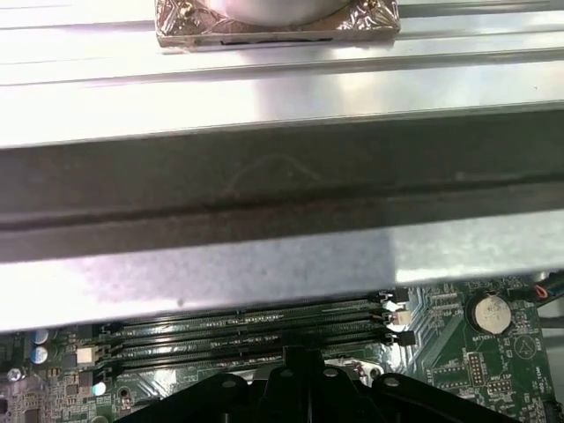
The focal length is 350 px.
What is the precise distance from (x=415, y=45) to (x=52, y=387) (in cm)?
29.5

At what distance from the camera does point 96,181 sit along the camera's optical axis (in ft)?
0.12

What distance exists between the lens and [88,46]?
0.22 metres

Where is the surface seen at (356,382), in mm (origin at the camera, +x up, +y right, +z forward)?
(-55, 24, 113)

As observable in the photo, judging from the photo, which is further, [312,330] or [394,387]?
[312,330]

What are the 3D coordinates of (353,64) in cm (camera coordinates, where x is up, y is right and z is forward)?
(10.1, 4.8, 23.1)

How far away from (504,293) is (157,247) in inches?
8.27

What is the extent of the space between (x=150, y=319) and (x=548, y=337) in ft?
0.75

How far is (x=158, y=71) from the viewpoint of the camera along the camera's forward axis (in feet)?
0.72

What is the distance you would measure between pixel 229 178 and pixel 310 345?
16.1 cm

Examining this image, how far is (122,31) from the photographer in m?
0.22

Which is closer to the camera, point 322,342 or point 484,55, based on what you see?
point 322,342

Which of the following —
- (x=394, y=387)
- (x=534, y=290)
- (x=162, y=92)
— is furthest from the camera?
(x=162, y=92)

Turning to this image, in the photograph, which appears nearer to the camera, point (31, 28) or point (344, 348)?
point (344, 348)

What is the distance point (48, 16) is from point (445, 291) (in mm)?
297

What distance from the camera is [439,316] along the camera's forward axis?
0.617 feet

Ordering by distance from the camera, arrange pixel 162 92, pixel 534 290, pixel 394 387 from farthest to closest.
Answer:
pixel 162 92 → pixel 534 290 → pixel 394 387

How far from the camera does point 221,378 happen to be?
0.11 metres

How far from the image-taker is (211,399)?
0.323ft

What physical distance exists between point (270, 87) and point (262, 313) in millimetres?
141

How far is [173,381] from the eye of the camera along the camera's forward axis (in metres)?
0.17

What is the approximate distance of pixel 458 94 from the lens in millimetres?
231

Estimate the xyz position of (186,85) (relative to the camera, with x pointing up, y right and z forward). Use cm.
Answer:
(8.3, -6.1, 22.1)
